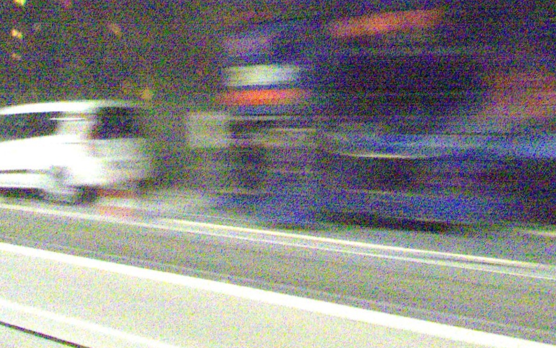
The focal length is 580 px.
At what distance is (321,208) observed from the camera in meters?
8.54

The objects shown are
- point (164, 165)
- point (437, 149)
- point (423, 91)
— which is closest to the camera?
point (437, 149)

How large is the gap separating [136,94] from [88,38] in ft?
6.23

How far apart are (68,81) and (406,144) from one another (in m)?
10.8

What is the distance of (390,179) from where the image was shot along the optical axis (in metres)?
8.81

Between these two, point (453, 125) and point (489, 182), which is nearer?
point (489, 182)

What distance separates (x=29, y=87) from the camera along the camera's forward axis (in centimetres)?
1641

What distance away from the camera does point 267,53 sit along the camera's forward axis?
8648 millimetres

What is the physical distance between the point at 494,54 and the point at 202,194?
624 cm

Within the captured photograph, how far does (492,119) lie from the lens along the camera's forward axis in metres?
7.00

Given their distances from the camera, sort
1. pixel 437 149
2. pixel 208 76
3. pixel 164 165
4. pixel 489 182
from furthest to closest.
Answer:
pixel 164 165 → pixel 208 76 → pixel 489 182 → pixel 437 149

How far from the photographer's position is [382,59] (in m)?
8.71

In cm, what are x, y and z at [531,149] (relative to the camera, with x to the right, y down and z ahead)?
(309, -29, 704)

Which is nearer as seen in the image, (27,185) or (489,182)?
(489,182)

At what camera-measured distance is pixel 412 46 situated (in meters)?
8.40

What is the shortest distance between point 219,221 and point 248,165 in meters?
0.94

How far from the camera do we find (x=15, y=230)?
321 inches

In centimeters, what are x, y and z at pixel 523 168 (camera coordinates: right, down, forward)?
(309, -7, 731)

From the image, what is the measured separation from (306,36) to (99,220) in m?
4.17

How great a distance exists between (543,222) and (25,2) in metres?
13.1

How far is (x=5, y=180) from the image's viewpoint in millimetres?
11412

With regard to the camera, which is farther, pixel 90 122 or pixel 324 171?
pixel 90 122

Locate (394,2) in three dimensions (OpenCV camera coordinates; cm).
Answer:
(170, -240, 829)
